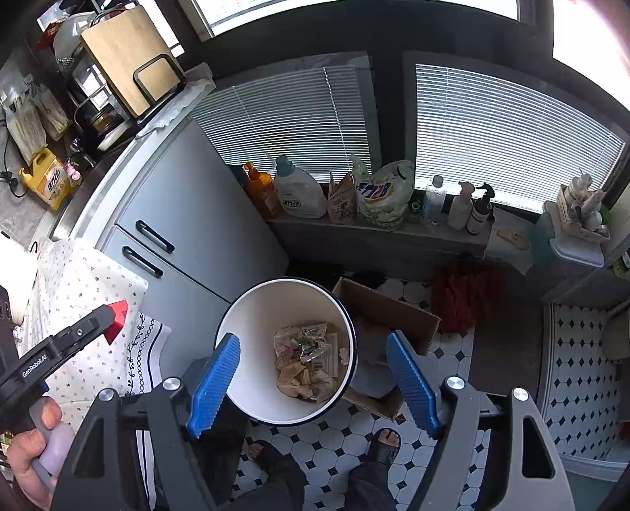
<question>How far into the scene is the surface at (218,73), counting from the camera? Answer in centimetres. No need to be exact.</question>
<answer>50 cm or so.</answer>
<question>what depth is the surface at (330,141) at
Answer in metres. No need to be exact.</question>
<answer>About 0.68 m.</answer>
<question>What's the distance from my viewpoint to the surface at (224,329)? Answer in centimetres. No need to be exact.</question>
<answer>The camera is 40 cm from the surface at (224,329).</answer>
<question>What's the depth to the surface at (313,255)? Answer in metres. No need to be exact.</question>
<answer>It's roughly 1.07 m from the lens.</answer>
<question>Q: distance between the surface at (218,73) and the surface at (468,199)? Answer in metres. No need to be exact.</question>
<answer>Best guess: 0.78 m.</answer>
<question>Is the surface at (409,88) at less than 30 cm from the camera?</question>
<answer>No.</answer>
